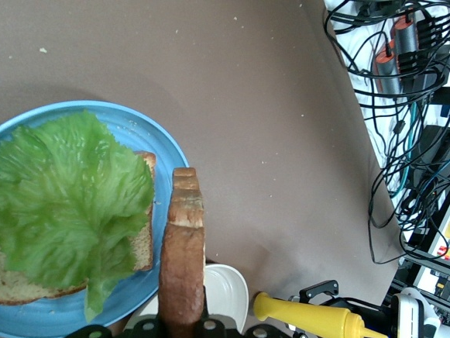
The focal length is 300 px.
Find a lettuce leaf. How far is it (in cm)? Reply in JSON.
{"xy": [59, 205], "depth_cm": 20.9}
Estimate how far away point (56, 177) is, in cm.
20.2
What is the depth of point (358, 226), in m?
0.690
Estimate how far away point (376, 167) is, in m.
0.660
